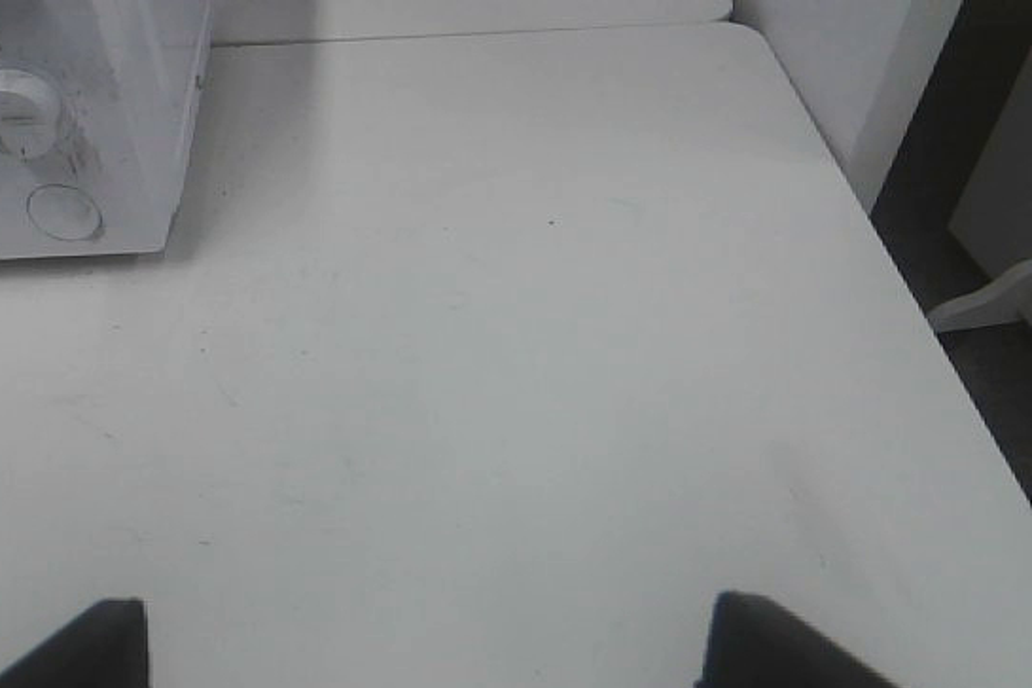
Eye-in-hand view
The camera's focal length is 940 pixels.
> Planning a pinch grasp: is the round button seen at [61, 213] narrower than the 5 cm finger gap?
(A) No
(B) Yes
B
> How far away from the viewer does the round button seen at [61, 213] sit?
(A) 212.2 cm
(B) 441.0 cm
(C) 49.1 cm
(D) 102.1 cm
C
